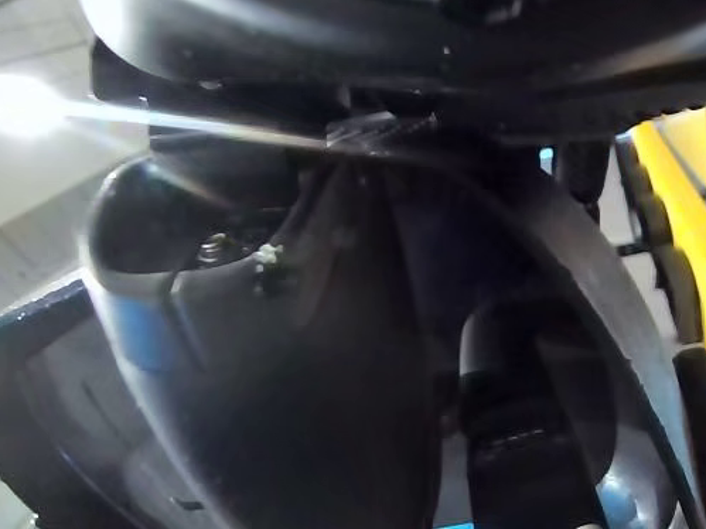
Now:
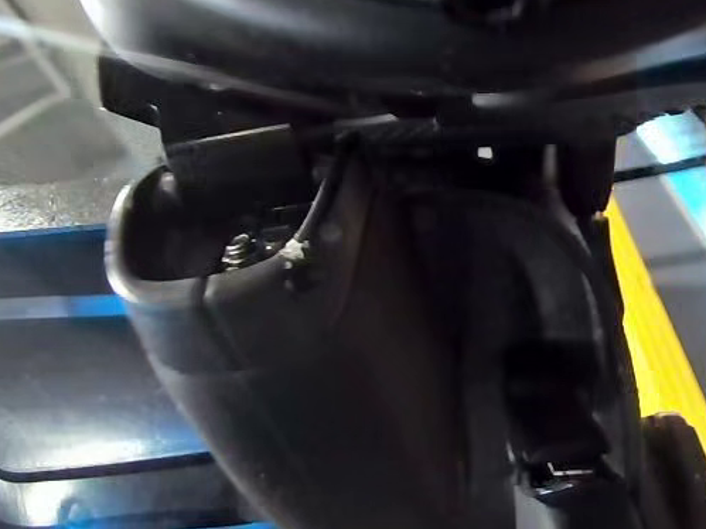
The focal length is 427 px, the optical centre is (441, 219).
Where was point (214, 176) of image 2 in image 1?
moved
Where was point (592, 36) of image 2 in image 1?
on the gripper
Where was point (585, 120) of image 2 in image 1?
on the gripper
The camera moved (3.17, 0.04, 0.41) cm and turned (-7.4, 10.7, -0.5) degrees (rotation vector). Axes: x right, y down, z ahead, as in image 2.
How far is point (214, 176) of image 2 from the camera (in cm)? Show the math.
Same point in image 1: it moved, so can't triangulate
Depth ≈ 6.6 cm
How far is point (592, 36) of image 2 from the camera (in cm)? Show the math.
Same point in image 1: it moves with the camera, so can't triangulate
Depth ≈ 5.3 cm
